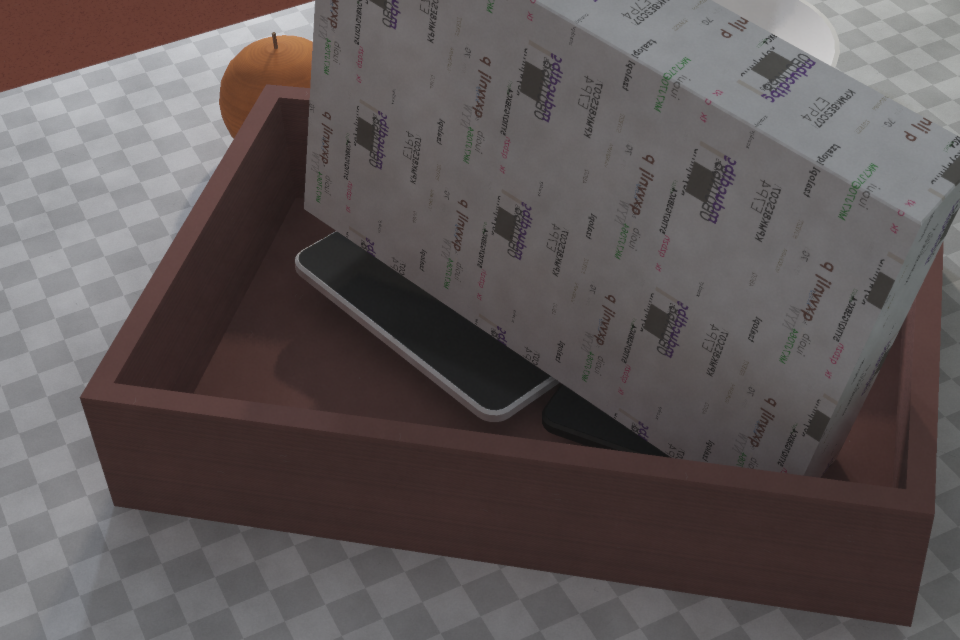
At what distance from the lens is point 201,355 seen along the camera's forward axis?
0.82m

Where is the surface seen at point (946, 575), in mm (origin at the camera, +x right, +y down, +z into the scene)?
(211, 116, 710)

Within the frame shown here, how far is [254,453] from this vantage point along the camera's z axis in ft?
2.35

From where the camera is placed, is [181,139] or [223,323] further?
[181,139]

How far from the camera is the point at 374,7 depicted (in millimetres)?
704

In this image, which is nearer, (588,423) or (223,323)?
(588,423)

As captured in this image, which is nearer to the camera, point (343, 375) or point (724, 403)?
point (724, 403)

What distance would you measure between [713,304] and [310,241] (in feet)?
1.02

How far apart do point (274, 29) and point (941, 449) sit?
56.0 centimetres

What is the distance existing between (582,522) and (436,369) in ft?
0.44

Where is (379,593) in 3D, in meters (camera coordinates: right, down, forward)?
(-0.046, 0.126, 0.720)

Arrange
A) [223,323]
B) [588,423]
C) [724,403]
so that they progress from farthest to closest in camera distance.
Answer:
[223,323], [588,423], [724,403]

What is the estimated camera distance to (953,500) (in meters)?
0.74

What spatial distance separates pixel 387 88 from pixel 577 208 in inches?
4.35

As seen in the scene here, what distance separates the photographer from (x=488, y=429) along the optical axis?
789mm

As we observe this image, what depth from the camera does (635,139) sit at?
0.65 m

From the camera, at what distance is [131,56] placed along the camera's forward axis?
42.39 inches

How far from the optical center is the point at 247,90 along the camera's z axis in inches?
36.47

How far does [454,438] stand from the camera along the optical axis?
686 millimetres

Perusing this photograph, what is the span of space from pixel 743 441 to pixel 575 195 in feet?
0.45

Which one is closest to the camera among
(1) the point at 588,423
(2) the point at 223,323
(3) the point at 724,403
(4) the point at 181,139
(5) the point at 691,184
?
(5) the point at 691,184

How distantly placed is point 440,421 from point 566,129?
19.2 centimetres

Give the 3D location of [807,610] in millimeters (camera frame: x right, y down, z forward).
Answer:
(146, 129, 699)
